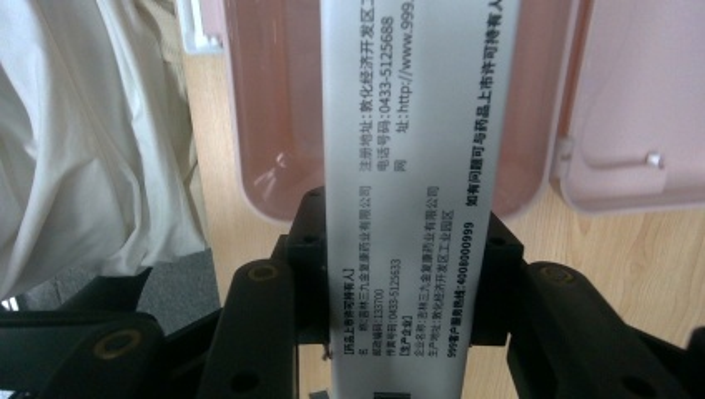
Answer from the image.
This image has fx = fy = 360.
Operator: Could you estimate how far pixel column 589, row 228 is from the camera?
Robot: 13.2 inches.
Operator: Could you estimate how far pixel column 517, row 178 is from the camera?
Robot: 12.5 inches.
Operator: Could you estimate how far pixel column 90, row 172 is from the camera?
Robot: 10.8 inches.
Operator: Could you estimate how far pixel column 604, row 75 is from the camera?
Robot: 11.3 inches.
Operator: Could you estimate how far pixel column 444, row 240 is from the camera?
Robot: 2.8 inches.
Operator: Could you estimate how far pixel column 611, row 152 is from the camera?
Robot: 12.2 inches.
